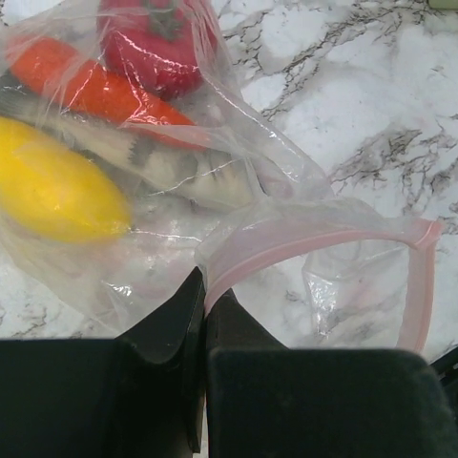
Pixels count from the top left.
(1) In the real world, how wide is the orange carrot at <42, 61>?
Options: 53 millimetres | 20 millimetres | 33 millimetres | 13 millimetres
Solution: 33 millimetres
(2) How long is the orange carrot at <42, 61> in reality?
Options: 115 millimetres | 196 millimetres
Solution: 115 millimetres
(3) Estimate how far the red tomato at <150, 48> lies from the yellow lemon at <51, 188> in the physical scene.
Options: 65 millimetres | 35 millimetres | 121 millimetres | 19 millimetres
Solution: 121 millimetres
(4) Give the 3D distance separating the bag at <93, 134> and the orange carrot at <42, 61>.
Options: 83 millimetres | 38 millimetres | 123 millimetres | 56 millimetres
Solution: 56 millimetres
